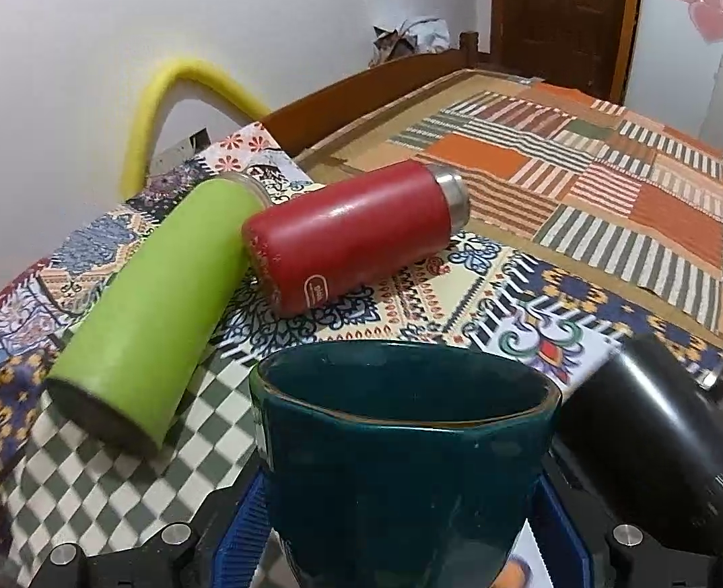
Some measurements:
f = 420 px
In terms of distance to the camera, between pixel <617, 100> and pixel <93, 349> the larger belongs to pixel <617, 100>.
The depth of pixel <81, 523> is 0.15 meters.
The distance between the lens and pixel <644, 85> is 1.40 meters.
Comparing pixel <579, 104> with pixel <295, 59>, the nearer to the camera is pixel <579, 104>.
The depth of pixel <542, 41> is 2.05 meters.
